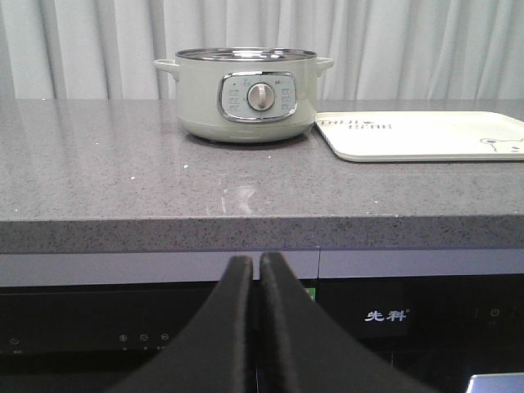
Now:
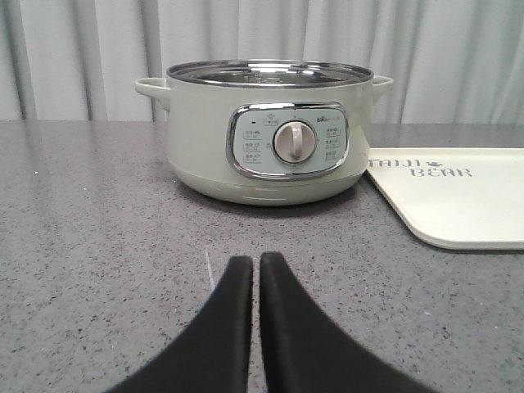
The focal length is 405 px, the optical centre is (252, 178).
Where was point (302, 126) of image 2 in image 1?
[265, 86]
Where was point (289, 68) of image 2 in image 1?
[261, 53]
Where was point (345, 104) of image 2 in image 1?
[295, 73]
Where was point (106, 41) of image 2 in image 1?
[123, 36]
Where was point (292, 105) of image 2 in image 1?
[259, 72]
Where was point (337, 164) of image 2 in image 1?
[290, 113]
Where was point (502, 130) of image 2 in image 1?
[432, 103]
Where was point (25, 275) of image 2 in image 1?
[95, 174]
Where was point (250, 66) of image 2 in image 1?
[234, 52]
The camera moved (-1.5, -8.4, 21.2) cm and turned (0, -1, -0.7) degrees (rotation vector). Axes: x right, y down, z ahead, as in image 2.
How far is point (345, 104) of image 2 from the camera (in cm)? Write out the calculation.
Match in image 1: (295, 73)
Lens distortion: small
Without the rotation = (295, 73) rotated by (0, 1, 0.7) degrees = (303, 73)
Shift in x = 303 - 345 = -42 px
Pixels from centre = 303 - 252 = 51 px
Depth = (focal length · move right - pixels from centre · move ahead) / shift = (405 · (-1.5) - 51 · 21.2) / (-42) = (-607.5 - 1081.2) / (-42) = -1688.7 / (-42) = 40.2 cm
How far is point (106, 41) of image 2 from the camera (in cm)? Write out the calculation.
Match in image 1: (123, 36)
Lens distortion: small
Without the rotation = (123, 36) rotated by (0, 1, 0.7) degrees = (132, 35)
Shift in x = 132 - 106 = 26 px
Pixels from centre = 132 - 252 = -120 px
Depth = (focal length · move right - pixels from centre · move ahead) / shift = (405 · (-1.5) - (-120) · 21.2) / 26 = (-607.5 - (-2544)) / 26 = 1936.5 / 26 = 74.5 cm
